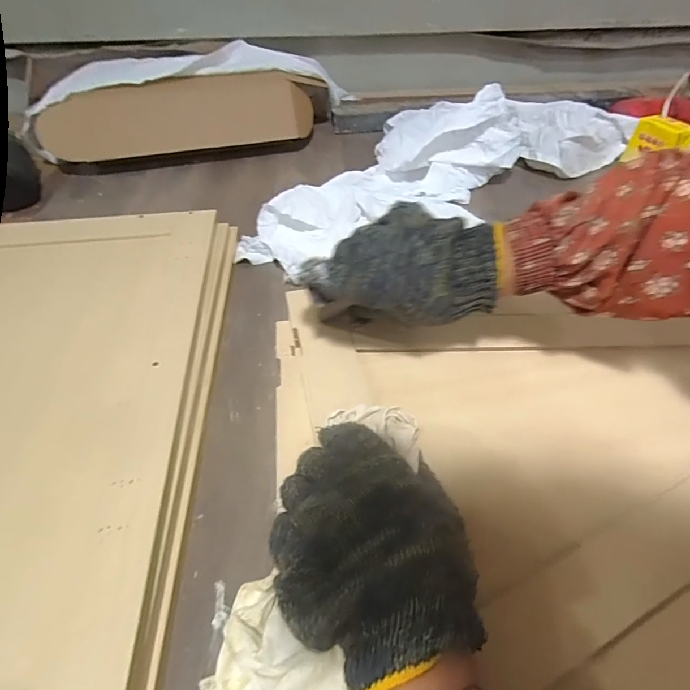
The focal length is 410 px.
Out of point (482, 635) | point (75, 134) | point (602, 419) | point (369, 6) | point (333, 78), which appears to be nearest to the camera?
point (482, 635)

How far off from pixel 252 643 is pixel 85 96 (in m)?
0.839

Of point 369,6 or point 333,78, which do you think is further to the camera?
point 369,6

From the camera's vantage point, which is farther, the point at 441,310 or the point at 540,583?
the point at 441,310

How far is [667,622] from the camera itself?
0.218 m

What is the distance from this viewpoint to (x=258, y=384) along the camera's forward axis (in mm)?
406

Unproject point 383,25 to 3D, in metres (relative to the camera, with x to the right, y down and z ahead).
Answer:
(0.111, -0.932, 1.201)

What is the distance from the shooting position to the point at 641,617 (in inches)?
8.65

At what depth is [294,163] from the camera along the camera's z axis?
0.777 meters

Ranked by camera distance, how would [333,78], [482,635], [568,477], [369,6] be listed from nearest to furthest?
[482,635], [568,477], [333,78], [369,6]

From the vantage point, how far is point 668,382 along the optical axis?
1.089ft

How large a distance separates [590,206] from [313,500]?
0.803 ft

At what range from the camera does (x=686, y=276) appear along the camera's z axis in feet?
0.822

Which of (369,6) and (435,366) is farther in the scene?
(369,6)

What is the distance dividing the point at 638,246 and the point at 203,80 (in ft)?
2.513

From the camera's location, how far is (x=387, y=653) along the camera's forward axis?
176mm

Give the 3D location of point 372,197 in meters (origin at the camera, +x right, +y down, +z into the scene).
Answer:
(0.042, -0.219, 0.612)

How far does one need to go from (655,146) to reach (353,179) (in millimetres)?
443

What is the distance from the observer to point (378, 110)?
0.839 metres

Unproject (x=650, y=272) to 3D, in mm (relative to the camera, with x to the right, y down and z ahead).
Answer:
(193, -46, 261)

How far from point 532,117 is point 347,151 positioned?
35.0 centimetres

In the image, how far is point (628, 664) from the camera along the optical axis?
0.681 feet

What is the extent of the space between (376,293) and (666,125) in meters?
0.607
